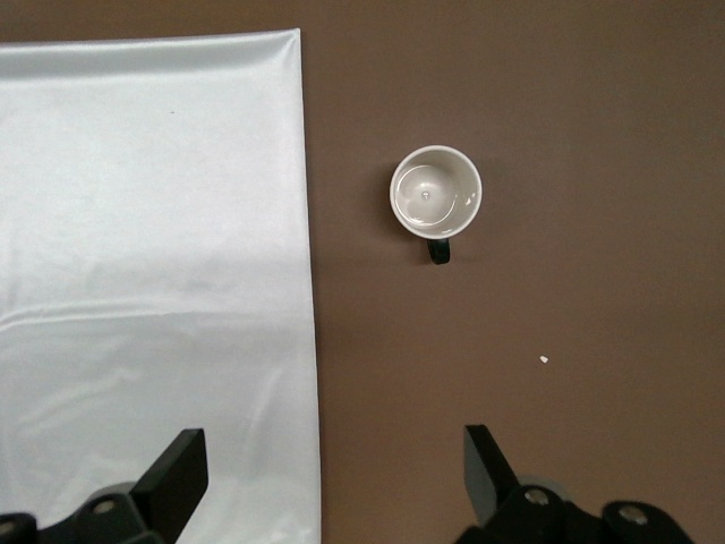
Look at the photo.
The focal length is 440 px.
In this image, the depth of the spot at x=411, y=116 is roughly 52.4 cm.
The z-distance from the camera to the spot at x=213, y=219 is 54.4 cm.
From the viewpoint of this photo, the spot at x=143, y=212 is 54.5 cm away.
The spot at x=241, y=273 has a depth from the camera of 55.3 cm.
